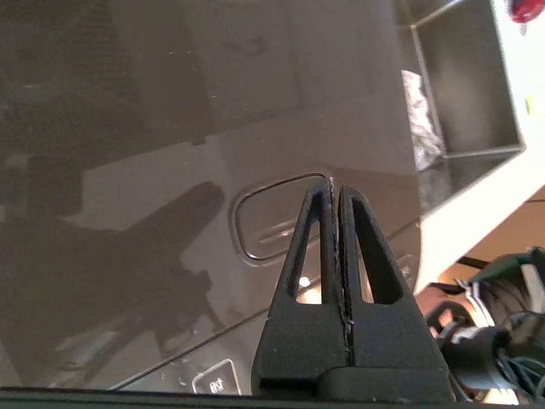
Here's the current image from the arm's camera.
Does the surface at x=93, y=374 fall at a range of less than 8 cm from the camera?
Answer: No.
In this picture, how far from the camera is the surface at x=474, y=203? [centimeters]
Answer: Around 68.3 cm.
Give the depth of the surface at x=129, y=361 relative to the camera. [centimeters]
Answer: I'd say 15.3 cm.
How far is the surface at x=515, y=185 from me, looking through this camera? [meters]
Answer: 0.723 m.
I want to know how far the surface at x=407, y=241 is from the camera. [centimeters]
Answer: The surface at x=407, y=241 sits about 24.4 cm away.
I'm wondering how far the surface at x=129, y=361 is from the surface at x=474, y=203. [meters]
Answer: Best guess: 0.697 m.
